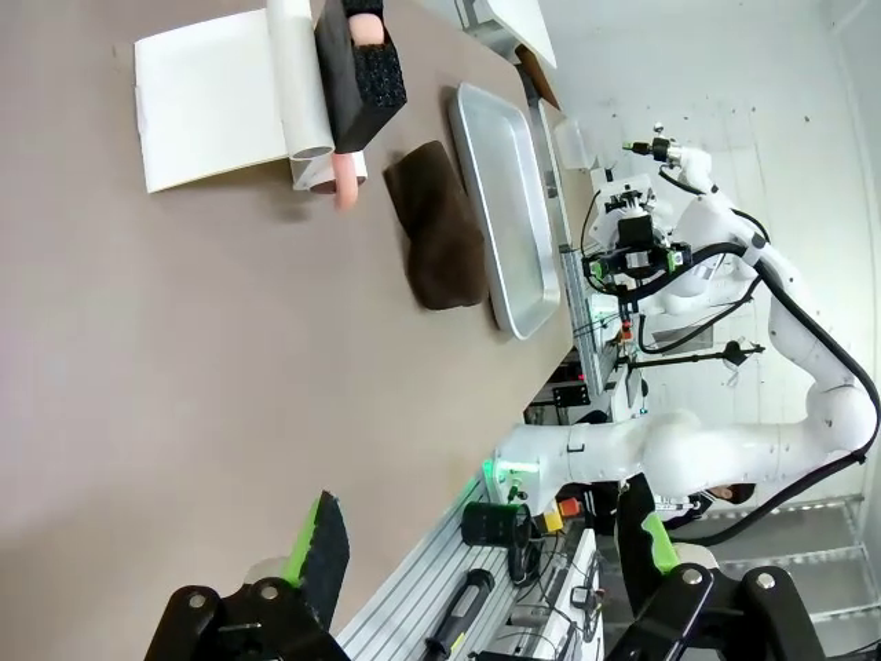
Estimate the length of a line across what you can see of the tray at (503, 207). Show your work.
Real size: about 36.3 cm
Opposite edges: (480, 88), (537, 330)
Apparent size = sqrt((537 - 480)^2 + (330 - 88)^2) = 249 px
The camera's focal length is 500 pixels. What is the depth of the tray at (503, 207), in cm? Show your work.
Distance = focal length * real size / apparent size = 500 * 36.3 / 249 = 72.9 cm
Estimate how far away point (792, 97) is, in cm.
255.3
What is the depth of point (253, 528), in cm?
28.8
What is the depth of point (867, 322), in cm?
259.9
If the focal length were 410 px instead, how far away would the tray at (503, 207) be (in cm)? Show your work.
Distance = focal length * real size / apparent size = 410 * 36.3 / 249 = 59.8 cm
